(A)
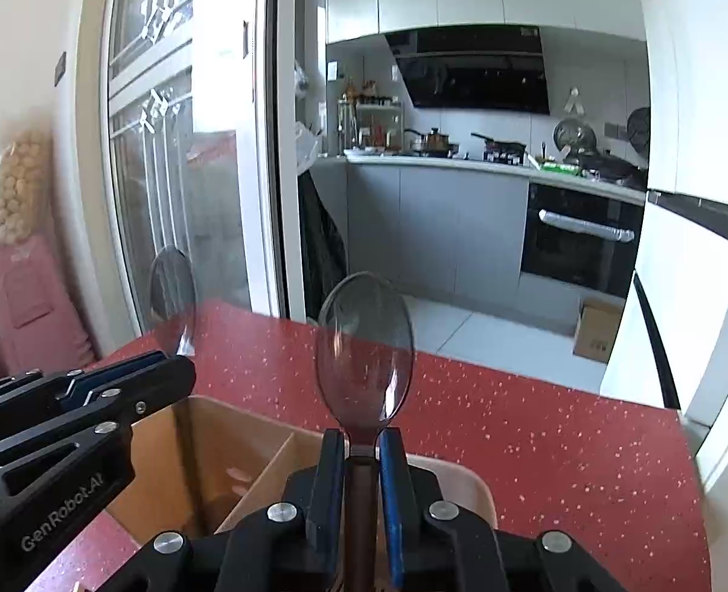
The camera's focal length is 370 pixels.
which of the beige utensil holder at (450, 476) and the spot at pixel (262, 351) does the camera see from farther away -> It's the spot at pixel (262, 351).
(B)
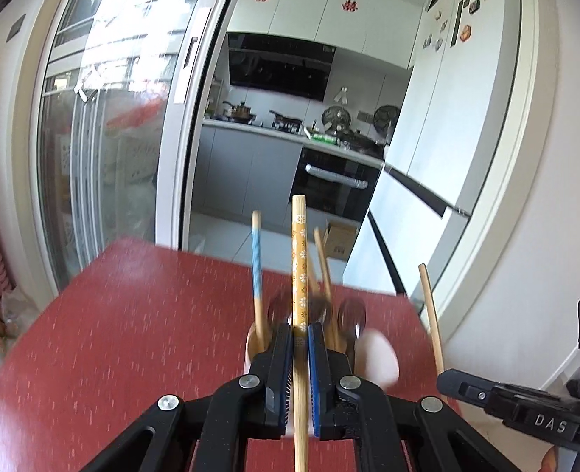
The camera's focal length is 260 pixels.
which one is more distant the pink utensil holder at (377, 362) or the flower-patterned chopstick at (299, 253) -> The pink utensil holder, it's more distant.
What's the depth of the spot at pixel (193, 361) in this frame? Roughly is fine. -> Its depth is about 33 cm.
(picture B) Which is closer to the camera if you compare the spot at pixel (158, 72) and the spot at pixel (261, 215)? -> That would be the spot at pixel (158, 72).
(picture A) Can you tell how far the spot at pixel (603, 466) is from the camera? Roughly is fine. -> Maybe 26 cm.
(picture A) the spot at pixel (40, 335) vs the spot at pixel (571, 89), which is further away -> The spot at pixel (571, 89) is the farther one.
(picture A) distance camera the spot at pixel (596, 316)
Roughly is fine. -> 141 cm.
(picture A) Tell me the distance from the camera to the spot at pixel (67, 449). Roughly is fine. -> The spot at pixel (67, 449) sits about 7 cm away.
